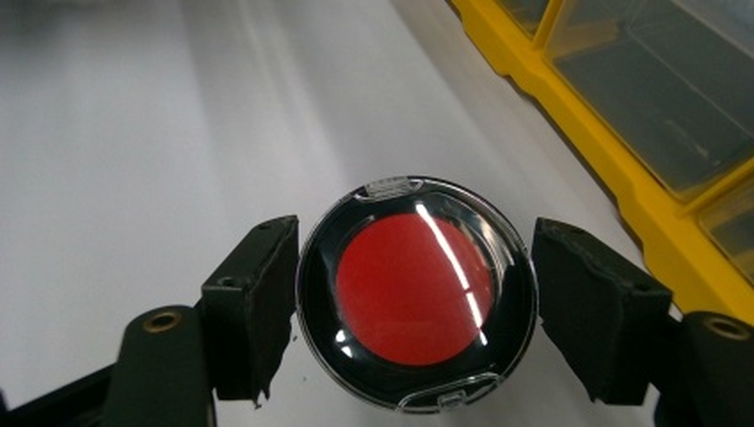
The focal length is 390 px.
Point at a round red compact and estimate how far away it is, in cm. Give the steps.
Location: (417, 281)
Edges: (297, 294), (536, 294)
Apparent span = 536 - 297 = 239 px
Real span ~ 5.1 cm
Distance from the camera = focal length * real span / apparent span = 390 * 5.1 / 239 = 8.3 cm
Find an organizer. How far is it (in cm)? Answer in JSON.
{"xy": [635, 66], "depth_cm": 17.5}
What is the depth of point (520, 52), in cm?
22.6
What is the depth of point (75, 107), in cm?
23.1
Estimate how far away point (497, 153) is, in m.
0.218
